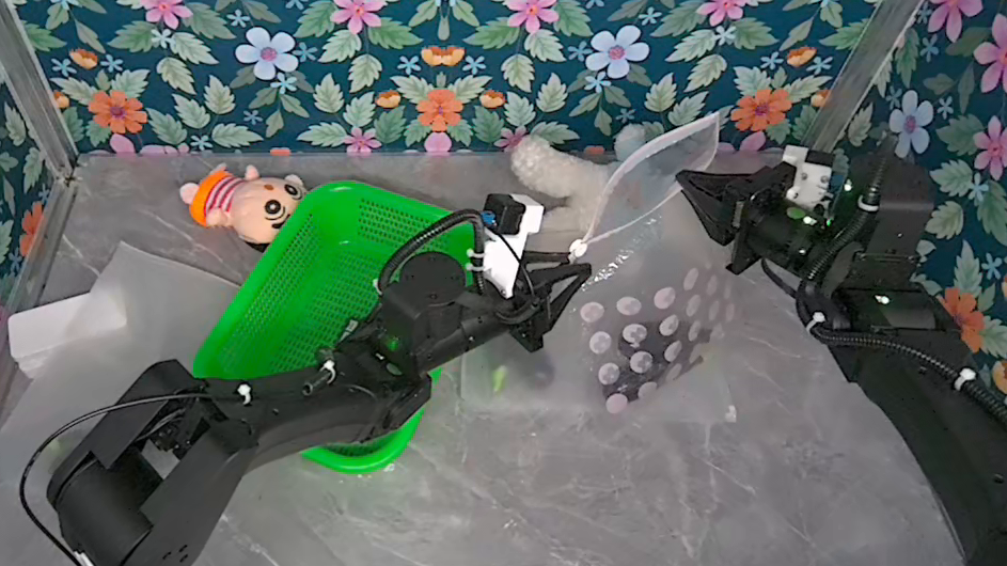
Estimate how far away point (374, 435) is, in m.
0.662
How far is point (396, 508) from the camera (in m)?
0.886
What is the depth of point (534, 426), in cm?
94.0
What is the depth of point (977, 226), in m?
0.921
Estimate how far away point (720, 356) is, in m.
0.972
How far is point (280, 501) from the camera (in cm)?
89.2
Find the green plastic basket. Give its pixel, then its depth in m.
(314, 274), 1.060 m
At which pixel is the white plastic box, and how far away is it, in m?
(32, 334), 0.969 m
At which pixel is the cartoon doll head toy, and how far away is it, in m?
(260, 209), 1.057 m
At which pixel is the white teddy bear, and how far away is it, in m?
(552, 177), 1.069 m
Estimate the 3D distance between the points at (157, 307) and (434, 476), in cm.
41.7
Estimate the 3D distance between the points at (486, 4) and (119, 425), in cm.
76.1
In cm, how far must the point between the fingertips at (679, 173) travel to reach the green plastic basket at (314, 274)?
49.5
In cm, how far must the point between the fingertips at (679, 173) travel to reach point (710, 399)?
33.9
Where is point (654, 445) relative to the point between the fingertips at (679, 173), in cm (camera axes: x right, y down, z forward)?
1.8, 31.3, 13.4
